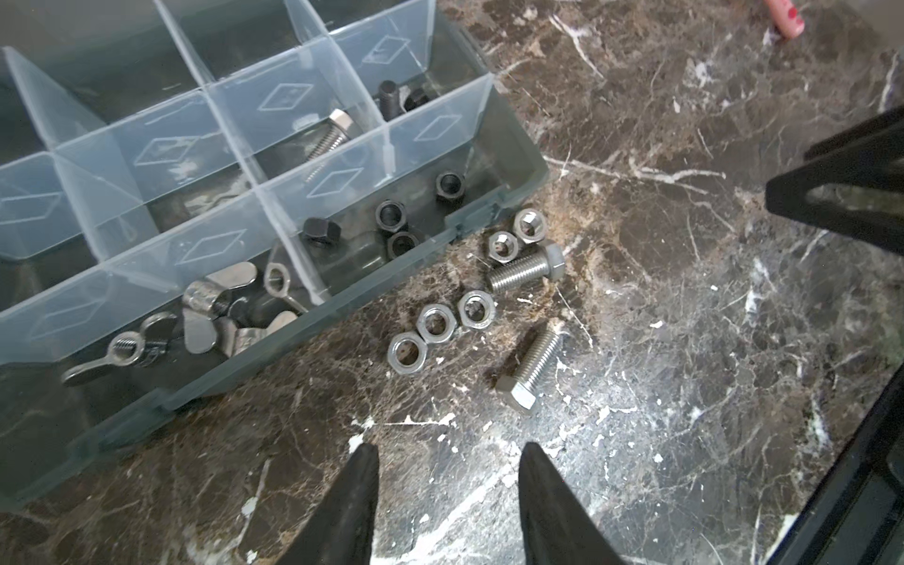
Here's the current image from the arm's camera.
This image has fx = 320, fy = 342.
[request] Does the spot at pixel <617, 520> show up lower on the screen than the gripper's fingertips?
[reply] Yes.
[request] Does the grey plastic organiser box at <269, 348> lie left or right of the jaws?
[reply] Left.
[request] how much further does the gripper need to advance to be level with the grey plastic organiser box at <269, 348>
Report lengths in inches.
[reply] 2.5 inches.
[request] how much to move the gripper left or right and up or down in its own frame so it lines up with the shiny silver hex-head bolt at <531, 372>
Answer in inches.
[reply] Right by 2.0 inches; down by 1.8 inches.
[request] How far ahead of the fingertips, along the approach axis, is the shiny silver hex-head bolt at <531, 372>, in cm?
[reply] 8.7 centimeters.
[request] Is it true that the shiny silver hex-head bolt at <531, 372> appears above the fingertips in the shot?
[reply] Yes.
